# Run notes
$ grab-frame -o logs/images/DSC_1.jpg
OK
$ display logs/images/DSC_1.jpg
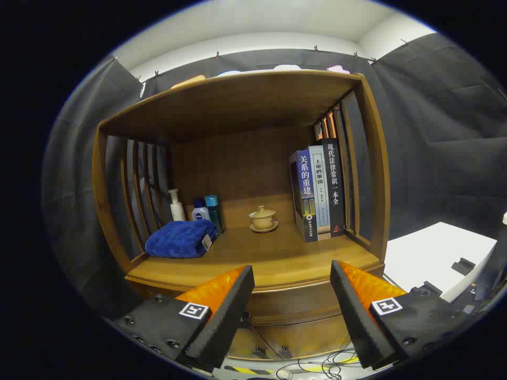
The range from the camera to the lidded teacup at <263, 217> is 0.480 meters.
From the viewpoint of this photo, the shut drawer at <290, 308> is 0.237 meters away.
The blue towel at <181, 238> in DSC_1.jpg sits 0.393 meters from the camera.
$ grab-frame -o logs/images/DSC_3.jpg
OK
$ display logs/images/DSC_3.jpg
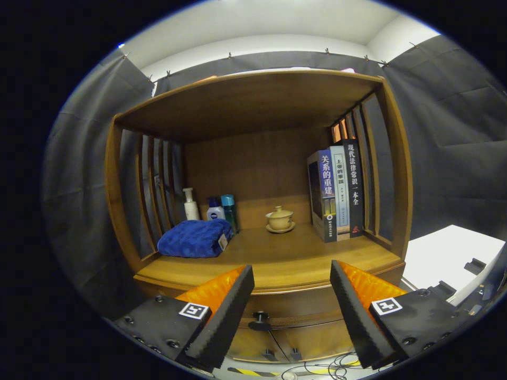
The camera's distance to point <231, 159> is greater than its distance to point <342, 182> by 0.252 meters.
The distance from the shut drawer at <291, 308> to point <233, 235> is 0.327 meters.
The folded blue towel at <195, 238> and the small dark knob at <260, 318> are 0.249 meters apart.
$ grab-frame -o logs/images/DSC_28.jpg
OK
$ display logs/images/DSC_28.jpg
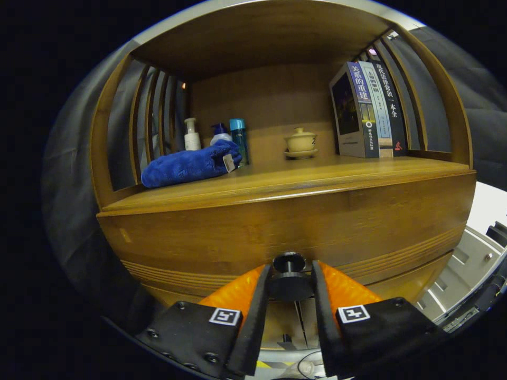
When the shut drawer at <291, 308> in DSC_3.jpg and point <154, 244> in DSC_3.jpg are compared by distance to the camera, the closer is the shut drawer at <291, 308> in DSC_3.jpg.
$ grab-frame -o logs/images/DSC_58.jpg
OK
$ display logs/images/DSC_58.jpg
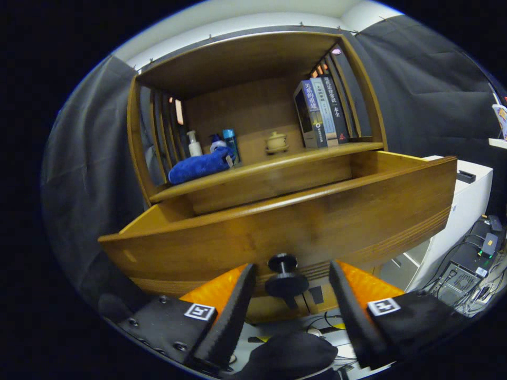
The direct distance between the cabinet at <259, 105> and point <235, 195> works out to 0.426 meters.
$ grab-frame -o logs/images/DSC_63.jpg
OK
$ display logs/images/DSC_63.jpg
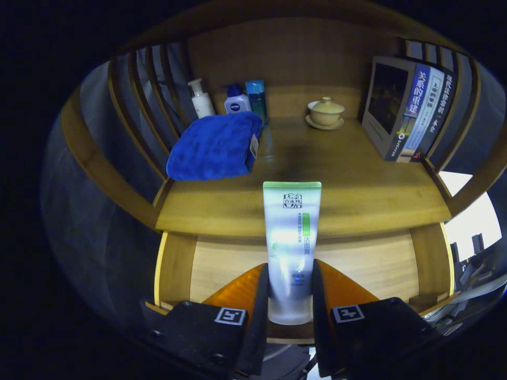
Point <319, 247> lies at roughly 0.279 meters from the camera.
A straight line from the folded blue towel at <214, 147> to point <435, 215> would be 0.399 meters long.
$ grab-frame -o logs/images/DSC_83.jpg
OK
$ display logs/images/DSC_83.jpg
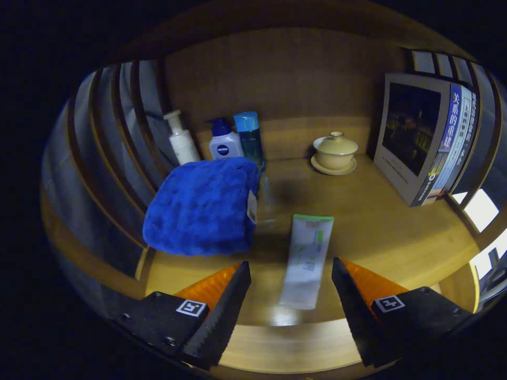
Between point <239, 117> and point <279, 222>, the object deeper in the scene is point <239, 117>.
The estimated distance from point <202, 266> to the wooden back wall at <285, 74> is 0.371 meters.
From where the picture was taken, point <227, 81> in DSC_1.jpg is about 0.243 meters away.
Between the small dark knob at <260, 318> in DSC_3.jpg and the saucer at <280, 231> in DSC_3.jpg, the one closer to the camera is the small dark knob.
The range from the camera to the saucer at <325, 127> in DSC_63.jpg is 0.327 meters.
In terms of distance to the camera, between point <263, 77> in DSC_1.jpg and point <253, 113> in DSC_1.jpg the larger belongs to point <253, 113> in DSC_1.jpg.
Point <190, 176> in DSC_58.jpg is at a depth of 0.447 meters.
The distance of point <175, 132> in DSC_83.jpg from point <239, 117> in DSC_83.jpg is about 0.127 meters.
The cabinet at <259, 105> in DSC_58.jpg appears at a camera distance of 0.616 meters.
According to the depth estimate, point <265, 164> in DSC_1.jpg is 0.586 meters from the camera.
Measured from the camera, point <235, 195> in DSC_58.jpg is 0.488 meters away.
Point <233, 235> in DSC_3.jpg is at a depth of 0.522 meters.
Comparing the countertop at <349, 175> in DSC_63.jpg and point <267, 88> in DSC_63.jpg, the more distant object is point <267, 88> in DSC_63.jpg.
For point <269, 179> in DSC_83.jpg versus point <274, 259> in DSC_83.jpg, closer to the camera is point <274, 259> in DSC_83.jpg.
